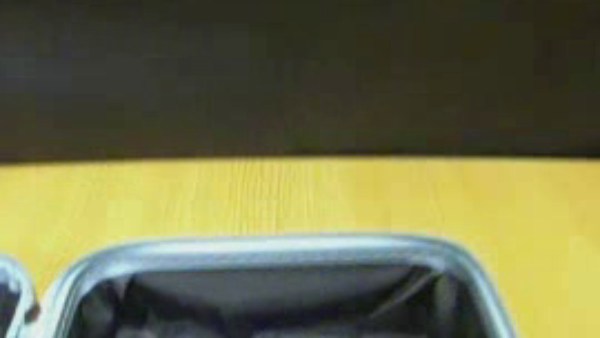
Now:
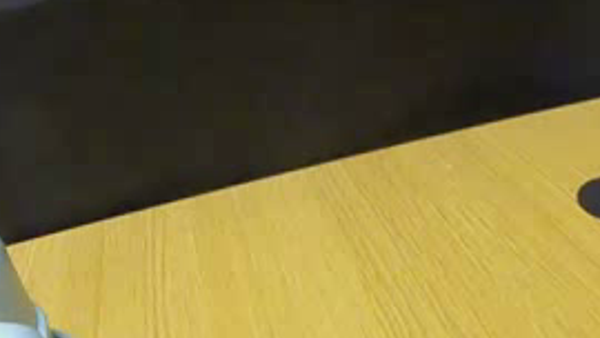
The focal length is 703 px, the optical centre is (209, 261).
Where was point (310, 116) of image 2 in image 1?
[561, 122]
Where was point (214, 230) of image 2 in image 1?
[475, 192]
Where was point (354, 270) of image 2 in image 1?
[589, 250]
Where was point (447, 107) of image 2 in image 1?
out of view
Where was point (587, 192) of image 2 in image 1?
out of view
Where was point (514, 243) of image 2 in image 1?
out of view
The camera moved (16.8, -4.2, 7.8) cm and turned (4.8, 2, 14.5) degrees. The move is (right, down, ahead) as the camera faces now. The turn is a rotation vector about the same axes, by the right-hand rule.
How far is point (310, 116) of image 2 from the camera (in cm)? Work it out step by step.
Same point in image 1: (561, 122)
Lens distortion: too large to triangulate
Estimated depth ≈ 46.6 cm
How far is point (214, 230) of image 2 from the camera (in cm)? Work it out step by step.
Same point in image 1: (475, 192)
Lens distortion: too large to triangulate
Estimated depth ≈ 44.9 cm
